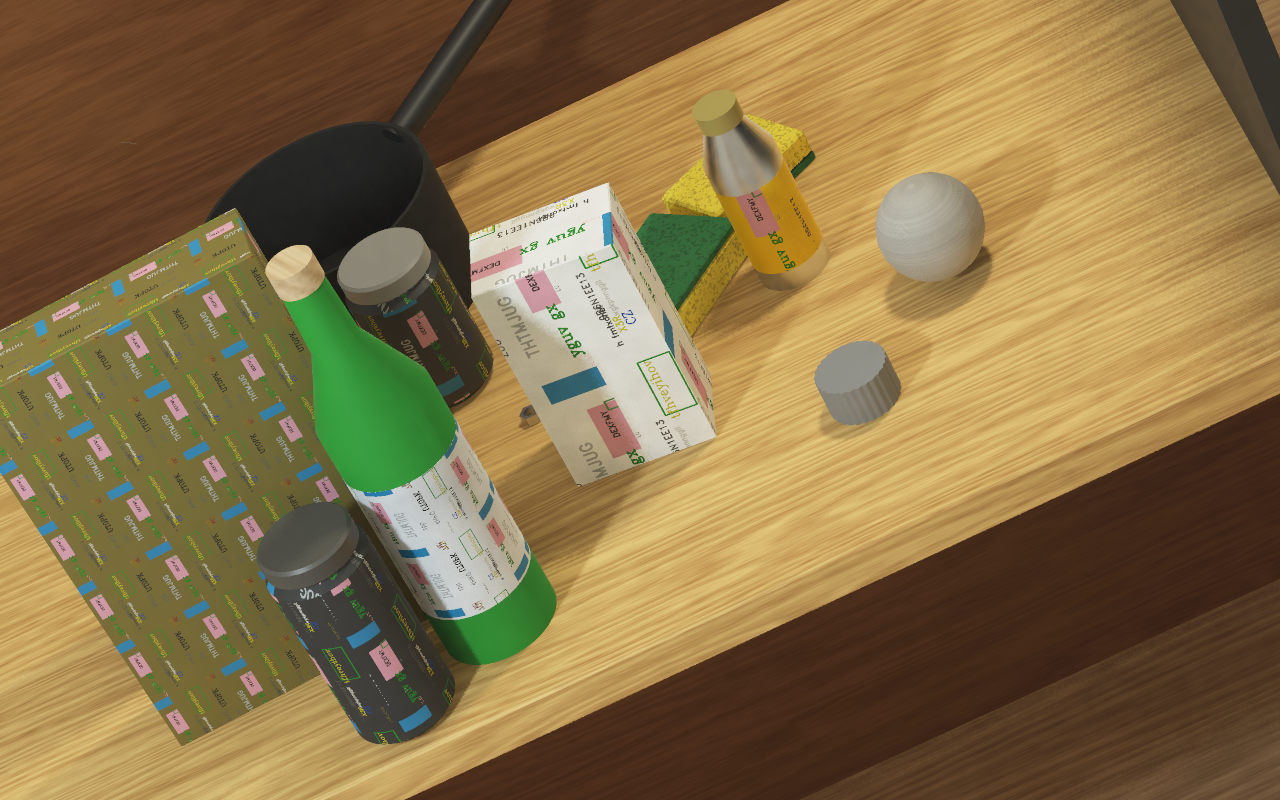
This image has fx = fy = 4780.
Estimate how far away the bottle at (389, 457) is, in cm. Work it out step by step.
Real size ≈ 7.5 cm
Opposite edges: (346, 483), (454, 419)
Size in the image = √((454 - 346)² + (483 - 419)²) = 126 px
Depth = focal length · real size / size in the image = 4780 · 7.5 / 126 = 284.5 cm
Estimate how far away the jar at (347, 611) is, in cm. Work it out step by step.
Real size ≈ 15.9 cm
Opposite edges: (287, 513), (421, 733)
Size in the image = √((421 - 287)² + (733 - 513)²) = 258 px
Depth = focal length · real size / size in the image = 4780 · 15.9 / 258 = 294.6 cm
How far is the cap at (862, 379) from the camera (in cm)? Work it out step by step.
Real size ≈ 4.6 cm
Opposite edges: (824, 399), (891, 366)
Size in the image = √((891 - 824)² + (399 - 366)²) = 75 px
Depth = focal length · real size / size in the image = 4780 · 4.6 / 75 = 293.2 cm
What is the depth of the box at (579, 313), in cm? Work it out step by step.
Real size ≈ 17.7 cm
Opposite edges: (526, 213), (656, 458)
Size in the image = √((656 - 526)² + (458 - 213)²) = 277 px
Depth = focal length · real size / size in the image = 4780 · 17.7 / 277 = 305.4 cm
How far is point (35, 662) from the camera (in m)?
3.11
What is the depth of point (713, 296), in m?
3.10
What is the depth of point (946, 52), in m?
3.20
